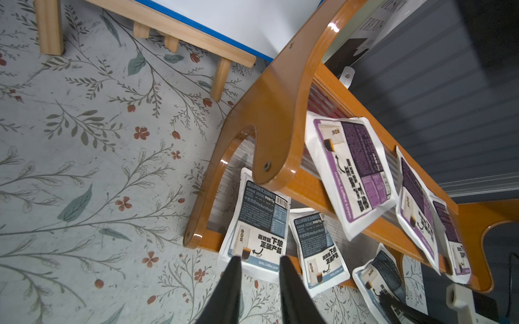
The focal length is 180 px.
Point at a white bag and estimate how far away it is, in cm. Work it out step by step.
Location: (345, 147)
Opposite edges: (332, 118), (376, 218)
Size in pixels = √((376 - 332)² + (218 - 118)²) = 109 px
Physical size ≈ 9.0 cm
Distance from the camera = focal length × physical size / size in pixels = 180 × 9.0 / 109 = 14.9 cm
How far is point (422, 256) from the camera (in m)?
0.21
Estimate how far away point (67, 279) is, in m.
0.16
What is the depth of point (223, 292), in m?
0.07
